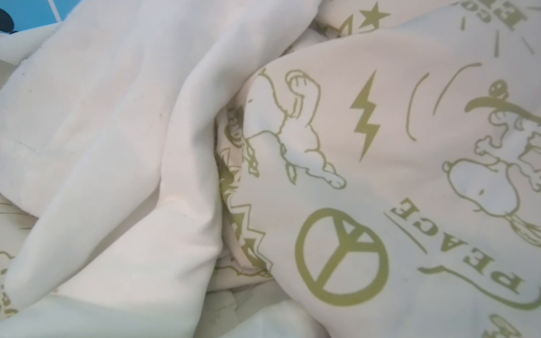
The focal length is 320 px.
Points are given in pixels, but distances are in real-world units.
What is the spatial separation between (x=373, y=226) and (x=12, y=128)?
203 mm

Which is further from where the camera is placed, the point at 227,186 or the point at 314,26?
the point at 314,26

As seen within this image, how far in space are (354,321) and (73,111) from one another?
0.572ft

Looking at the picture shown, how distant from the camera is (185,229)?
0.391ft

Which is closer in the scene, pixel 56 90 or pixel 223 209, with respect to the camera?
pixel 223 209

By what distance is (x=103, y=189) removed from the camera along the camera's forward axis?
132 millimetres

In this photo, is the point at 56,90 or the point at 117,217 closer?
the point at 117,217

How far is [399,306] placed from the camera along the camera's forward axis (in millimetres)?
89

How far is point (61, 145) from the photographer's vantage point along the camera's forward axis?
0.172 meters

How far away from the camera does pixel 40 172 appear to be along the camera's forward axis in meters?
0.168

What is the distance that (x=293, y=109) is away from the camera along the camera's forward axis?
13.7 centimetres

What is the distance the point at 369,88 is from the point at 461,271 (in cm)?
7.2

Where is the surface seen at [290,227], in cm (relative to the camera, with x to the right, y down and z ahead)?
(0.7, 1.9, 10.9)

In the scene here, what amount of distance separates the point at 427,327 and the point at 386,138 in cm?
6.8

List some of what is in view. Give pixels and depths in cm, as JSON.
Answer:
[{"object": "cartoon-printed cloth", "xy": [471, 186], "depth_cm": 12.8}, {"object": "white cloth", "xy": [126, 137], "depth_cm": 13.9}]

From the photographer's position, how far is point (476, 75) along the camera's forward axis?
131mm

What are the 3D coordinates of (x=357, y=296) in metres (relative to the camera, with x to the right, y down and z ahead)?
(0.026, 0.035, 0.091)

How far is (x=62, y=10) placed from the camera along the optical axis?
0.383 metres
